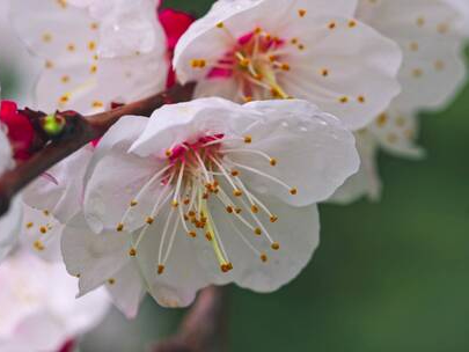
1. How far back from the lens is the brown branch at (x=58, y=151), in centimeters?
11.2 cm
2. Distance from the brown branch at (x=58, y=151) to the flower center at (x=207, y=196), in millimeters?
22 mm
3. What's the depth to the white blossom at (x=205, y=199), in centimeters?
12.9 cm
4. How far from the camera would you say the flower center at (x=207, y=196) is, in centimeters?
12.9 cm
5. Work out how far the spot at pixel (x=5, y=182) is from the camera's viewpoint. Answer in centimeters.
10.6 cm
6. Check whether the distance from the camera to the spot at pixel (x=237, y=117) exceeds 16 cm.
Nope
